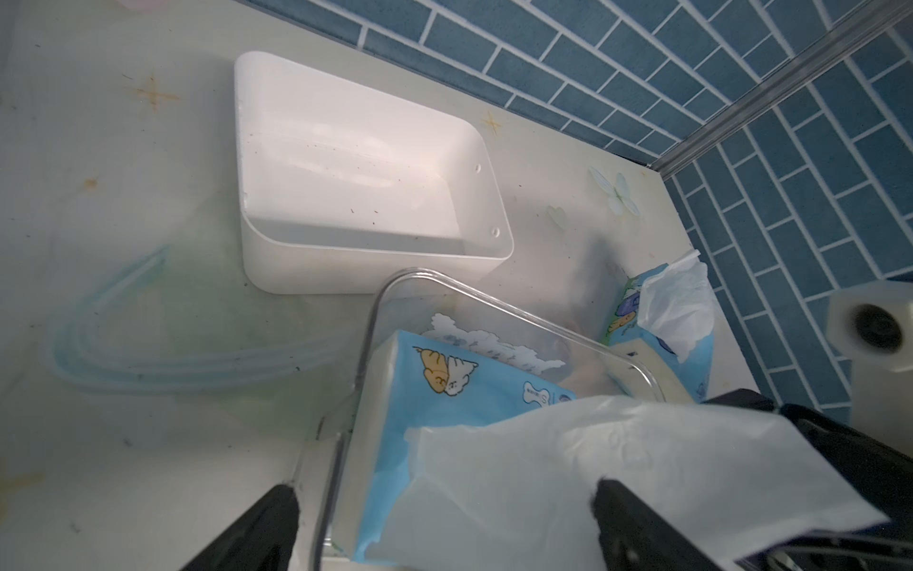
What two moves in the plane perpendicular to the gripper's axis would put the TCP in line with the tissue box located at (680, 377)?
9.0 inches right, 4.4 inches down
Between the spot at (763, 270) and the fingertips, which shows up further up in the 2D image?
the spot at (763, 270)
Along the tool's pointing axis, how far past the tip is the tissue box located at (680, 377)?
7.4 inches
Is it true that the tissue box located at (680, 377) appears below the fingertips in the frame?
no
